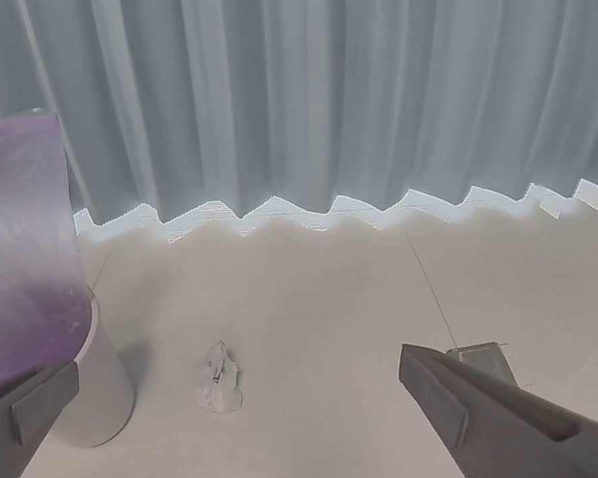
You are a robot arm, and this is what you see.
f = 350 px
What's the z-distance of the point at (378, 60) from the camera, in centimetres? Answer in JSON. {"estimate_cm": 74}
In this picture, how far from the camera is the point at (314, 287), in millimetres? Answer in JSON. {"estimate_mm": 807}
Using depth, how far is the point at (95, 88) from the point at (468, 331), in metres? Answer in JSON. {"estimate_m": 1.01}
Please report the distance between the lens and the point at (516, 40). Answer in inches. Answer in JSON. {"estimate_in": 28}
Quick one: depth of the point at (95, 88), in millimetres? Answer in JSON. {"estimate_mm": 718}
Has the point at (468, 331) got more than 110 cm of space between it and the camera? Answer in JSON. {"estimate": false}
